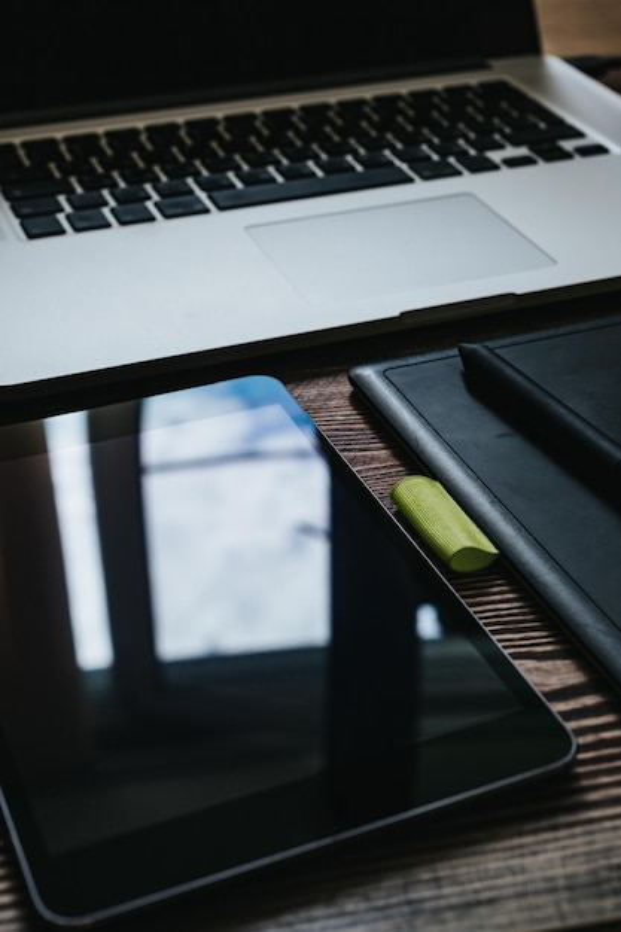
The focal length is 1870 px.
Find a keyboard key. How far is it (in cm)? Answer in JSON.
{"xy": [309, 188], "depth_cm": 81.6}
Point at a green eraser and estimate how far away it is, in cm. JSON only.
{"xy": [443, 524], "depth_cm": 62.7}
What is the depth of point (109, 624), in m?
0.595
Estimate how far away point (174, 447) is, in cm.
65.4
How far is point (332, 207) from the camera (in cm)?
80.5
